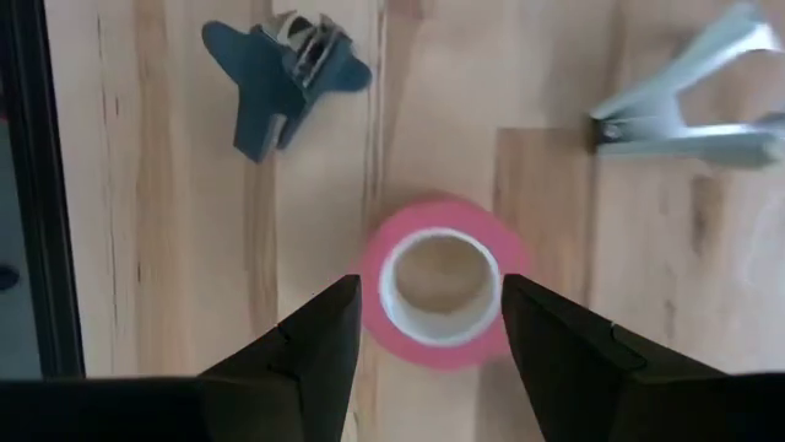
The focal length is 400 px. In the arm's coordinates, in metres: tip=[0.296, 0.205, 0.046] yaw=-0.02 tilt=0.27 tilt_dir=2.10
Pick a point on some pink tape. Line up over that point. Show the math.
Pink tape: pixel (442, 280)
Spot straight below the gripper: (444, 249)
Offset right in the image ≈ -0.001 m
Offset up in the image ≈ -0.013 m
Image right, in the arm's axes = (cos(yaw), sin(yaw)) = (cos(-0.02), sin(-0.02)) = (1.000, -0.020)
Image up, in the arm's axes = (-sin(yaw), cos(yaw)) = (0.020, 1.000)
Move = offset right * image right + offset up * image up = -0.001 * (1.000, -0.020) + (-0.013) * (0.020, 1.000) = (-0.001, -0.013) m
Target = tip + move = (0.296, 0.205) + (-0.001, -0.013) = (0.295, 0.192) m
Distance to move = sqrt((-0.001)^2 + (-0.013)^2) = 0.013 m
Lined up before the move (within 0.02 m)? 0.013 < 0.02, so yes
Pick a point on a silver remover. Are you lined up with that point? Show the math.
Silver remover: pixel (650, 109)
Spot straight below the gripper: (444, 249)
Offset right in the image ≈ 0.071 m
Offset up in the image ≈ 0.054 m
Image right, in the arm's axes = (cos(yaw), sin(yaw)) = (cos(-0.02), sin(-0.02)) = (1.000, -0.020)
Image up, in the arm's axes = (-sin(yaw), cos(yaw)) = (0.020, 1.000)
Move = offset right * image right + offset up * image up = 0.071 * (1.000, -0.020) + 0.054 * (0.020, 1.000) = (0.072, 0.053) m
Target = tip + move = (0.296, 0.205) + (0.072, 0.053) = (0.368, 0.258) m
Distance to move = sqrt(0.072^2 + 0.053^2) = 0.089 m
Lined up (within 0.02 m)? 0.089 >= 0.02, so no
